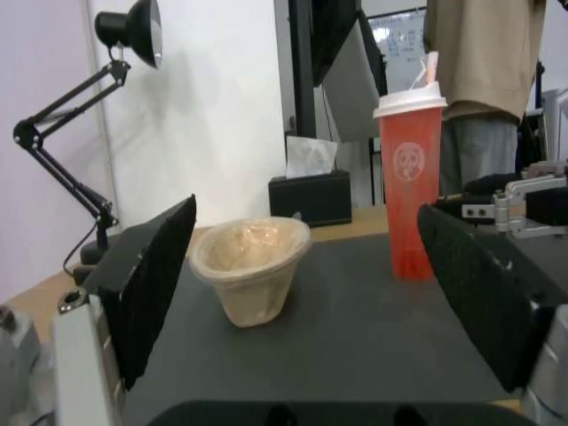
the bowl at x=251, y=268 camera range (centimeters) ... 28.5
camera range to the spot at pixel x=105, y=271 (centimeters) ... 8.2
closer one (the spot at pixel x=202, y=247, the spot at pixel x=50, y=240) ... spot at pixel x=202, y=247
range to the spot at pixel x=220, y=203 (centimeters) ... 86.0
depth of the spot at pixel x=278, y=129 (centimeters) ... 83.4
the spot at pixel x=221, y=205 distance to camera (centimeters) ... 86.0
